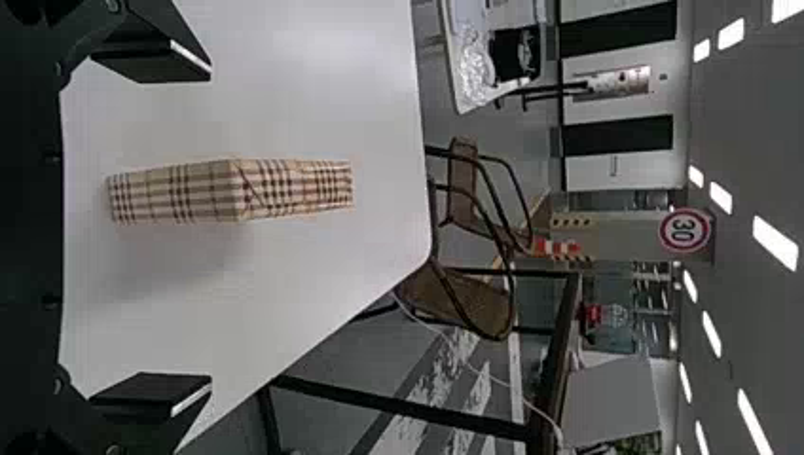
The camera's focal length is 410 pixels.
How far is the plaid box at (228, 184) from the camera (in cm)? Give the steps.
Physical size ≈ 2.9 cm
Endpoints: (228, 159), (230, 220)
Apparent size = √((230 - 228)² + (220 - 159)²) = 61 px
Distance from the camera = focal length · physical size / apparent size = 410 · 2.9 / 61 = 19.5 cm
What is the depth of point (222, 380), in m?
0.320
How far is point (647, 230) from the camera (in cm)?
716.3
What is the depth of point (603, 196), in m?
9.556
